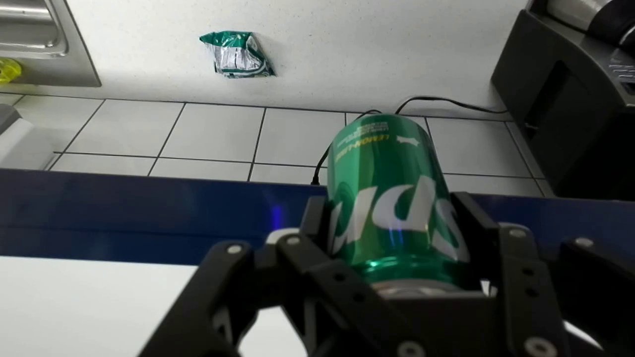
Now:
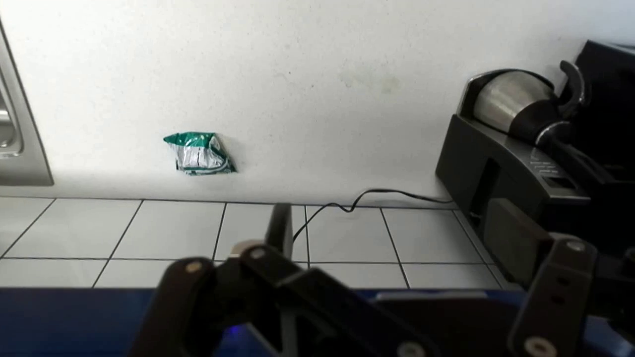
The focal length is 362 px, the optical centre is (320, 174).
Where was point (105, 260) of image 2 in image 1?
[154, 158]
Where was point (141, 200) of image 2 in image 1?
[183, 103]
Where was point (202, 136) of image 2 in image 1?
[239, 35]
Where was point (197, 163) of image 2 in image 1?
[235, 65]
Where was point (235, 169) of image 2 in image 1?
[273, 72]
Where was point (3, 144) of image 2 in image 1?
[49, 43]
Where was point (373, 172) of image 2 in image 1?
[421, 77]
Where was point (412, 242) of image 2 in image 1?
[456, 153]
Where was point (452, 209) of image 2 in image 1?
[505, 120]
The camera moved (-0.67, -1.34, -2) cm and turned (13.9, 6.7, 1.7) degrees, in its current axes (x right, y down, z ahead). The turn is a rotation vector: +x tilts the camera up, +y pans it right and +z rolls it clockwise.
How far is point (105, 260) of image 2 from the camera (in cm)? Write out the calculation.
In image 1: (154, 158)
Lens distortion: small
Corrected for the turn = (154, 158) rotated by (-13.9, -6.7, -1.7) degrees = (96, 255)
Shift in x = 96 - 105 = -9 px, too small to triangulate
Depth by eye ≈ 73.1 cm
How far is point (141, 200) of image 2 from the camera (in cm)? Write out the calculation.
In image 1: (183, 103)
Lens distortion: small
Corrected for the turn = (183, 103) rotated by (-13.9, -6.7, -1.7) degrees = (134, 195)
Shift in x = 134 - 141 = -7 px, too small to triangulate
Depth by eye ≈ 89.8 cm
